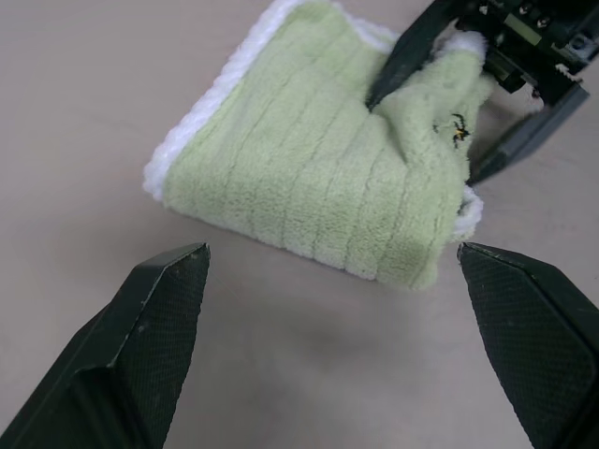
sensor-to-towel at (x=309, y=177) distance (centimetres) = 14
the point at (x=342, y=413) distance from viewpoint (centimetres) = 13
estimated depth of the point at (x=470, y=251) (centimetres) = 10
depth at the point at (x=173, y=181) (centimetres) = 14
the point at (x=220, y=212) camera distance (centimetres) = 15
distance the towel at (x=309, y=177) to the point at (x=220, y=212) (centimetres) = 4
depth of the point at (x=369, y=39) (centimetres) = 20
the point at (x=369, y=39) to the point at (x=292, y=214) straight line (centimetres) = 12
